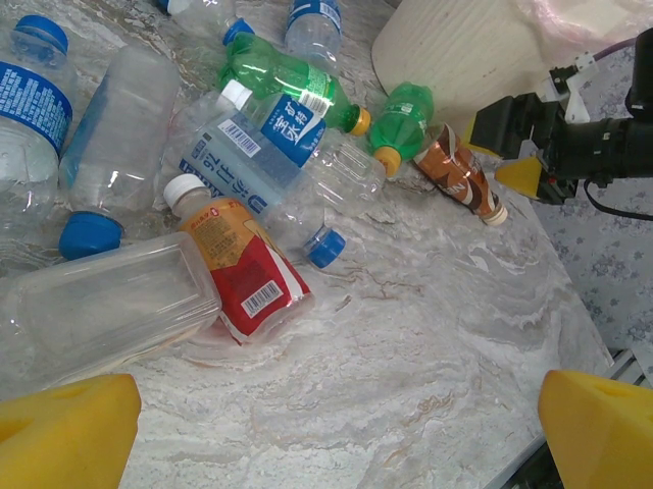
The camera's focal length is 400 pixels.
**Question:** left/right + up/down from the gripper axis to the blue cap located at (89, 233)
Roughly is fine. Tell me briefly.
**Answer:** It's 0.14 metres left and 0.02 metres down.

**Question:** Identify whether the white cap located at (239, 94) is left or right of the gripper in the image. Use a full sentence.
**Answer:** Aligning the TCP with the white cap located at (239, 94) requires a shift to the left.

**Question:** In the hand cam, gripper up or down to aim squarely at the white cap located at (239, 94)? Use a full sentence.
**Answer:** Seen from the hand camera, aiming at the white cap located at (239, 94) calls for a shift up.

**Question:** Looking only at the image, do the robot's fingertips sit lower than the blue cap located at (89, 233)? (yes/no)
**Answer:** Yes.

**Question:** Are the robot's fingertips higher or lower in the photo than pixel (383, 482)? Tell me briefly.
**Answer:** The robot's fingertips are higher in the photo.

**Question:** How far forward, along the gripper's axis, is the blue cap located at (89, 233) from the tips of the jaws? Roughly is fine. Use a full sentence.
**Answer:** The approach-axis offset between the TCP and the blue cap located at (89, 233) is 0.14 metres.

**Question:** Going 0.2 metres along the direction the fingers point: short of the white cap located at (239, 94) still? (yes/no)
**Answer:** Yes.

